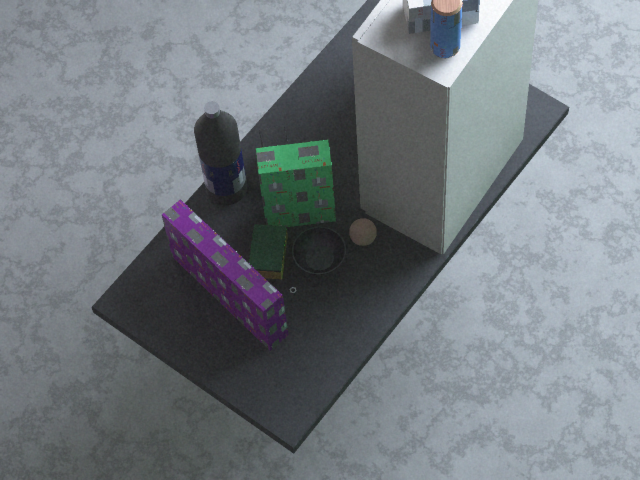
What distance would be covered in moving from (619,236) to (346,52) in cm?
95.3

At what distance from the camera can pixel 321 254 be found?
11.593ft

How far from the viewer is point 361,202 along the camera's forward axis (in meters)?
3.558

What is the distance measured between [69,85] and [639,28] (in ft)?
5.040

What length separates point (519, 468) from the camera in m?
4.009

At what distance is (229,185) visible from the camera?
11.601 ft

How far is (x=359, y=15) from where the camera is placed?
3.822 metres

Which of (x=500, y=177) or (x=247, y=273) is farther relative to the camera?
(x=500, y=177)

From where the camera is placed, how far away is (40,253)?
4.342 metres

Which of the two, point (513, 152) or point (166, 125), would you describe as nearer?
point (513, 152)

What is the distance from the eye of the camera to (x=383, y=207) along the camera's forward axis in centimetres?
350.7

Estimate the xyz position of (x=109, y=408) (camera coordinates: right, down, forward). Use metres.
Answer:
(-0.508, 0.407, 4.129)

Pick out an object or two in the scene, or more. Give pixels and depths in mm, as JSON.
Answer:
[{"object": "sponge", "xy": [268, 250], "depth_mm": 3504}, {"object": "bottle", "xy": [220, 155], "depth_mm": 3428}]

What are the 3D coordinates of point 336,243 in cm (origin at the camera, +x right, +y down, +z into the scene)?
(3.4, 0.7, 352.9)

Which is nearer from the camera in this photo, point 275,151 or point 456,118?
point 456,118

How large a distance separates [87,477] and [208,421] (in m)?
0.315

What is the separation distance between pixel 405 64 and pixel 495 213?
4.541 ft

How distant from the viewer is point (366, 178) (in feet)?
11.306
